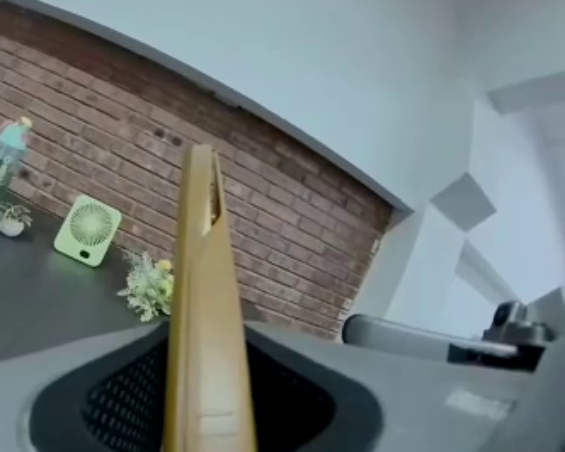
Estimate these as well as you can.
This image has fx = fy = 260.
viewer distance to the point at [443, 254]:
1.296 metres
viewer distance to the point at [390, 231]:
1.329 metres
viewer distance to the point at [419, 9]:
1.178 metres
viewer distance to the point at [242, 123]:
0.948 metres
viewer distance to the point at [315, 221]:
1.152 metres
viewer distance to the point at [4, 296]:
0.242 metres
